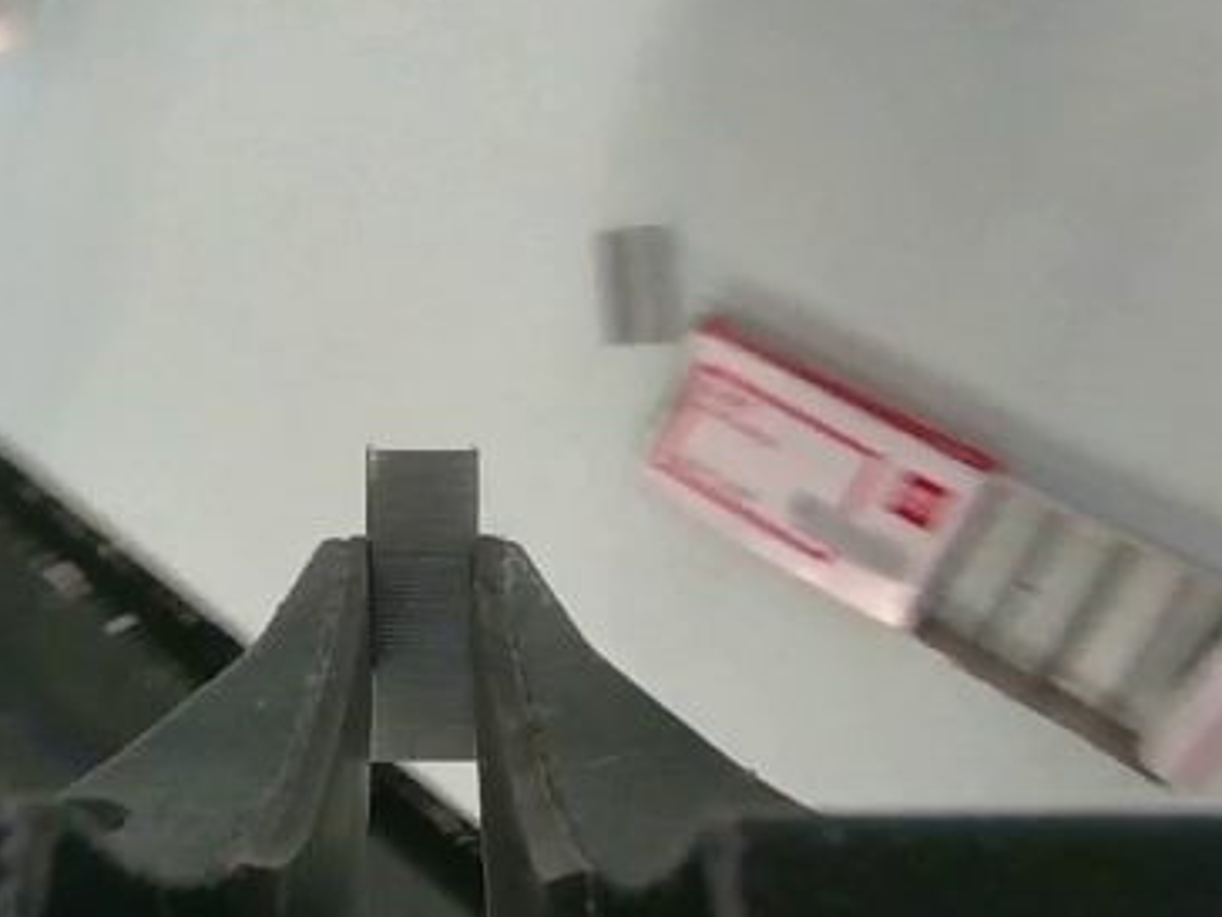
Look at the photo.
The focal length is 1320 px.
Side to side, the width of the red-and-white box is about 4 centimeters.
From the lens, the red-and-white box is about 28 centimeters away.
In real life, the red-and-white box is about 7 centimeters long.
